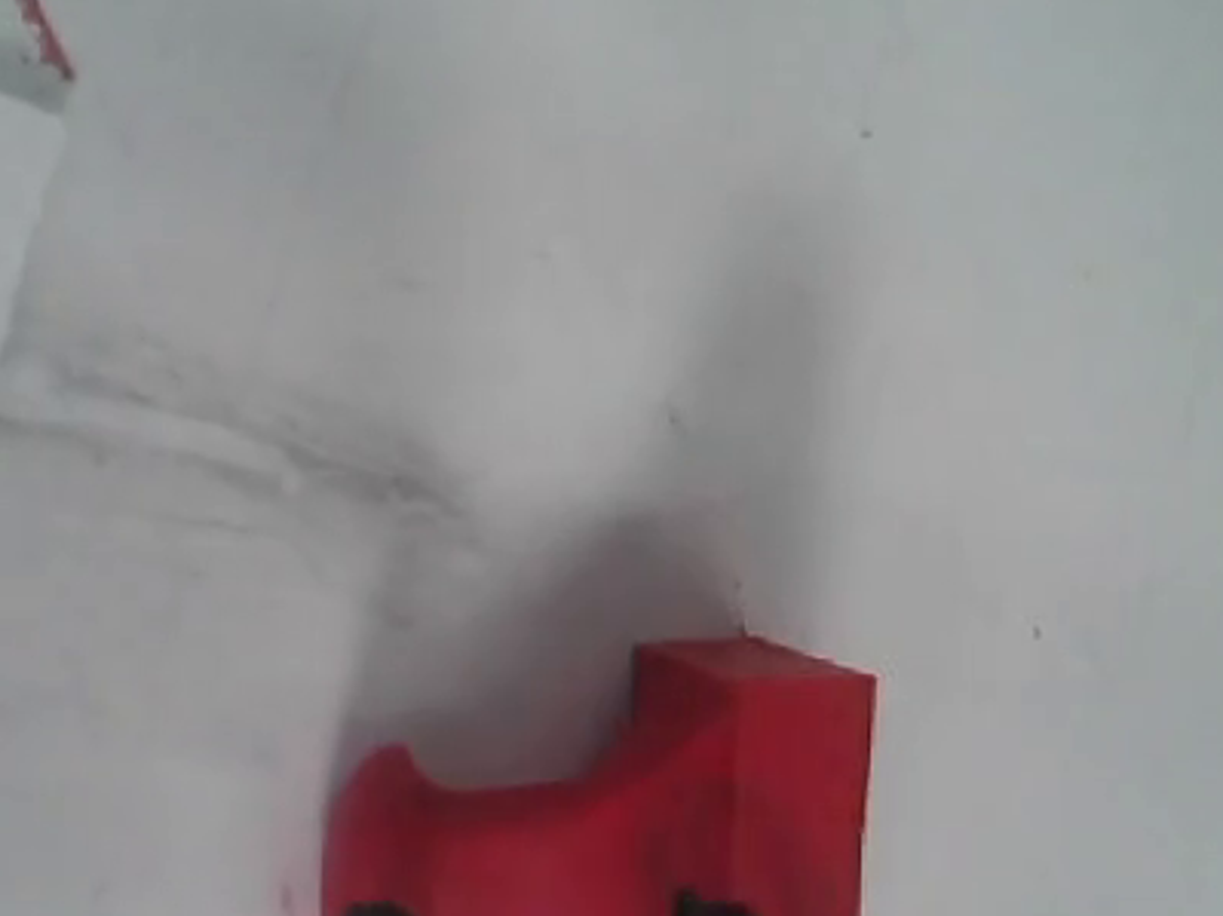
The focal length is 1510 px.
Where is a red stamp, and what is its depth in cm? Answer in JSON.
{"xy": [623, 825], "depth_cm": 14.3}
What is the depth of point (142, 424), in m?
0.131
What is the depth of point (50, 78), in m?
0.123
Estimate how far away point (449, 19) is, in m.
0.140
